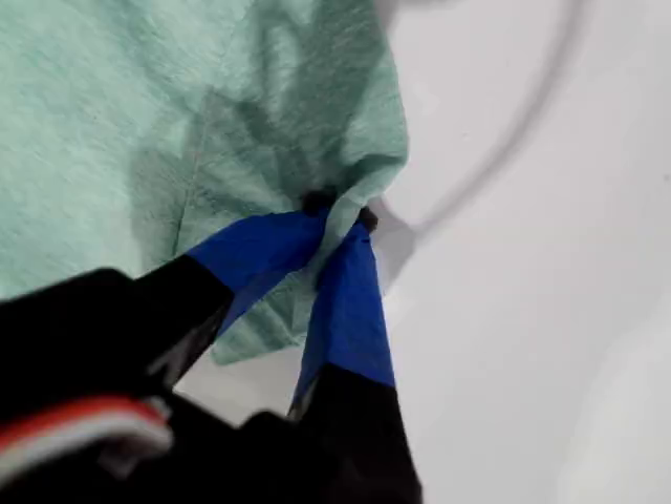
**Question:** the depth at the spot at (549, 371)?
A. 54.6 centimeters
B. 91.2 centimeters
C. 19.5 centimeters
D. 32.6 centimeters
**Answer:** C

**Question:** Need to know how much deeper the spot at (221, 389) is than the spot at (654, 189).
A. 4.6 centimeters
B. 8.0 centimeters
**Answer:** B

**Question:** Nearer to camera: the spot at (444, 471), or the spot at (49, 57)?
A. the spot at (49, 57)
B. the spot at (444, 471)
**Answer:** A

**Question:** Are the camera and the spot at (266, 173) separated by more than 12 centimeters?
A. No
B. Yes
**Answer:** B

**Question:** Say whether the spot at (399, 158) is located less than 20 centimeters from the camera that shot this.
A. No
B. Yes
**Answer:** B

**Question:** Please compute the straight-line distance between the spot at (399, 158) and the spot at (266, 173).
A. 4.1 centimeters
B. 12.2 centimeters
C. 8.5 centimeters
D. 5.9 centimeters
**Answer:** A

